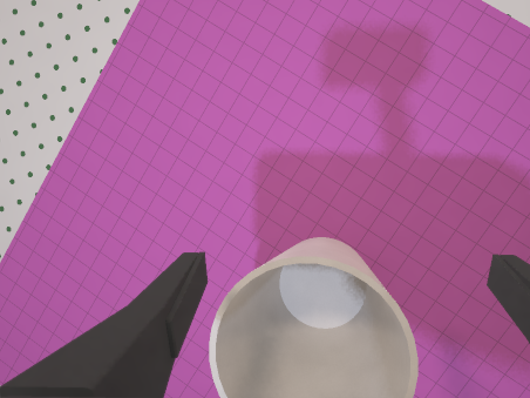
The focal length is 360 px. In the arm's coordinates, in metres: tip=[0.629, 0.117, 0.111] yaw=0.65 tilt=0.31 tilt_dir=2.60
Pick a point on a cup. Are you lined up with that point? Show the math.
Cup: pixel (313, 331)
Spot straight below the gripper: (346, 209)
Gap right in the picture: about -0.020 m
Gap up in the picture: about -0.079 m
Picture right, in the arm's axes = (cos(yaw), sin(yaw)) = (cos(0.65), sin(0.65)) = (0.796, 0.605)
Picture up, in the arm's axes = (-sin(yaw), cos(yaw)) = (-0.605, 0.796)
Move = gap right * picture right + gap up * picture up = -0.020 * (0.796, 0.605) + (-0.079) * (-0.605, 0.796) = (0.032, -0.075) m
Goal = tip + move = (0.629, 0.117) + (0.032, -0.075) = (0.661, 0.042) m
Distance to move = sqrt(0.032^2 + (-0.075)^2) = 0.082 m
Lined up (within 0.02 m)? 0.082 >= 0.02, so no
